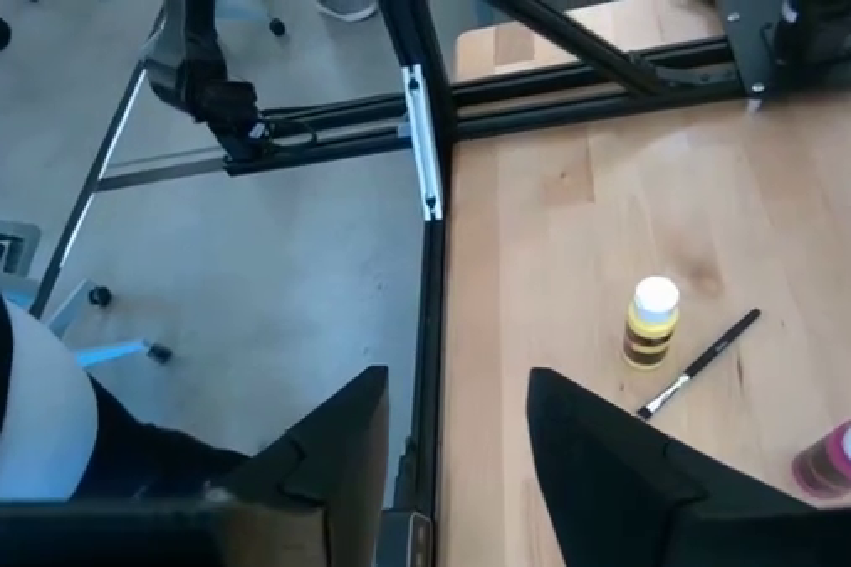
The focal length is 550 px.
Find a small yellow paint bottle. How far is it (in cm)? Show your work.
Location: (653, 309)
Edges: (626, 317), (673, 327)
Span in pixels = sqrt((673 - 626)**2 + (327 - 317)**2) = 48 px
Real span ~ 3.1 cm
Distance = focal length * real span / span in pixels = 550 * 3.1 / 48 = 35.5 cm
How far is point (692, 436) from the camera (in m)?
0.406
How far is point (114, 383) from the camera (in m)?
1.672
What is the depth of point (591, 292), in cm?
48.5
